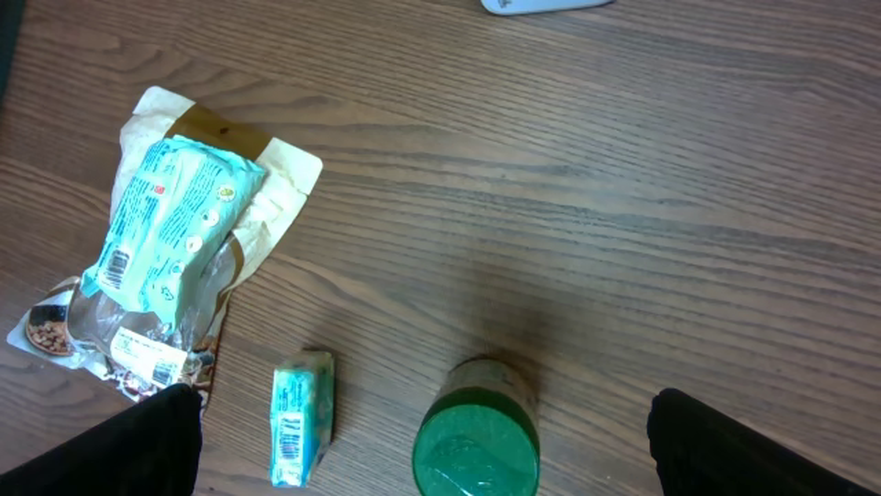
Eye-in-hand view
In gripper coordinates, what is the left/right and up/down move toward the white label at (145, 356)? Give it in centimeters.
left 20.7, down 12.9
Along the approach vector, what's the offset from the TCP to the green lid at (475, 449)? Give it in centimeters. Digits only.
8.8
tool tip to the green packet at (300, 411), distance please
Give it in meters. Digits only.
0.212
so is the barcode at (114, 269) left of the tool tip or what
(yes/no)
yes
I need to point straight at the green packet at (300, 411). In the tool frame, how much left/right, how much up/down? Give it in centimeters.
left 8.6, down 13.8
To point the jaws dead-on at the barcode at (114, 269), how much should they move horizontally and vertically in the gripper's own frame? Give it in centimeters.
left 21.0, down 6.2
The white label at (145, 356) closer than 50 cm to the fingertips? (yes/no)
yes
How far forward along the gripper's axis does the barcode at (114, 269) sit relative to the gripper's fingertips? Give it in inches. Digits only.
7.1
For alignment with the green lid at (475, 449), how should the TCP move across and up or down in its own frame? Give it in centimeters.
right 1.9, down 11.4
